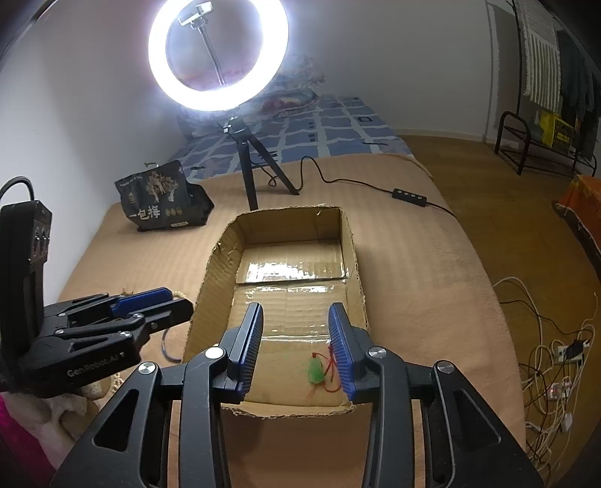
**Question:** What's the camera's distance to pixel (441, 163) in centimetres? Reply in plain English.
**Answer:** Approximately 112.0 cm.

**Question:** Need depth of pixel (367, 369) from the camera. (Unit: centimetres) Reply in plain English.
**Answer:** Looks like 7.4 cm.

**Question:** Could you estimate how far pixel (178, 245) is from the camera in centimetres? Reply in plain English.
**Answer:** About 42.5 cm.

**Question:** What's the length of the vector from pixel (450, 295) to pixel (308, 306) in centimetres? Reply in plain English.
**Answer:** ~19.4 cm

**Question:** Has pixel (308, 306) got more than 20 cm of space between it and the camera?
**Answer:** yes

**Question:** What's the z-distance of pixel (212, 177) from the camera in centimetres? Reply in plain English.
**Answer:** 63.3 cm, roughly.

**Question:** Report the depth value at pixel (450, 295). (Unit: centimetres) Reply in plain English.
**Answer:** Roughly 25.6 cm from the viewpoint.

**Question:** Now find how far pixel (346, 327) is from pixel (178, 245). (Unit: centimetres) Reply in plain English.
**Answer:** My estimate is 42.0 cm.

